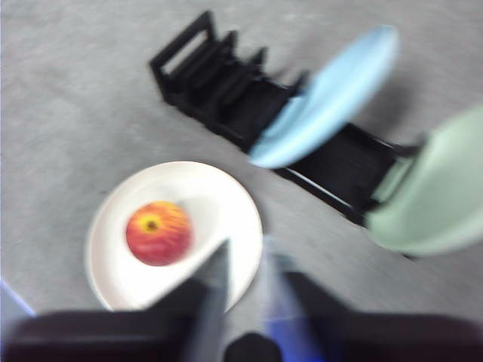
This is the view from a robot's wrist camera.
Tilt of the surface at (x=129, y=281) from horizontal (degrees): 16 deg
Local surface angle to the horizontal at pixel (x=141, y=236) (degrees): 8 deg
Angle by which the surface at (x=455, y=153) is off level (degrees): 62 deg
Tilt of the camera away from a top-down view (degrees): 23 deg
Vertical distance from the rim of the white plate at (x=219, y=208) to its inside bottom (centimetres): 2.5 centimetres
